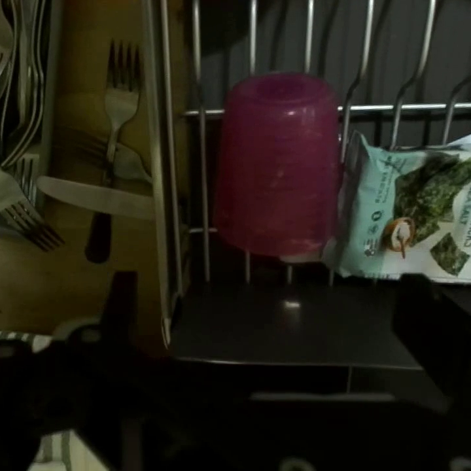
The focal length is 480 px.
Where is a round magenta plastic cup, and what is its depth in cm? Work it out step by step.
Position in the image: (279, 167)
Opposite edges: (273, 255), (285, 73)
Apparent size = √((285 - 273)² + (255 - 73)²) = 182 px
True size ≈ 9.6 cm
Depth = focal length × true size / apparent size = 480 × 9.6 / 182 = 25.3 cm
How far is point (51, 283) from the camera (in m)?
0.454
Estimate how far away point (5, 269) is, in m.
0.454
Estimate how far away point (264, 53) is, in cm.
31.3
